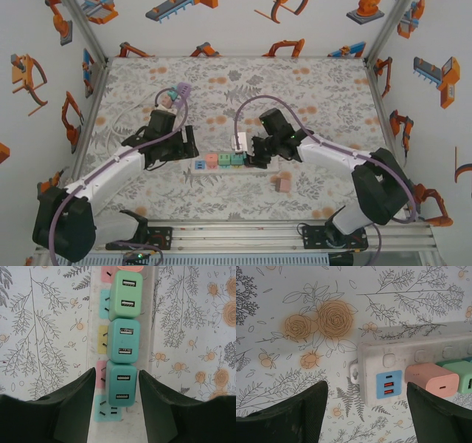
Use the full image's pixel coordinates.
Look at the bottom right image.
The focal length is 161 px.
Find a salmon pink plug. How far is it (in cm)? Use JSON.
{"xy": [431, 378], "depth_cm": 16.0}
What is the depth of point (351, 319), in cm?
19.0
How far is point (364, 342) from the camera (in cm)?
19.7
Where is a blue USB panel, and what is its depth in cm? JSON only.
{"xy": [389, 384], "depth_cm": 19.8}
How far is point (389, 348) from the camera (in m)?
0.181
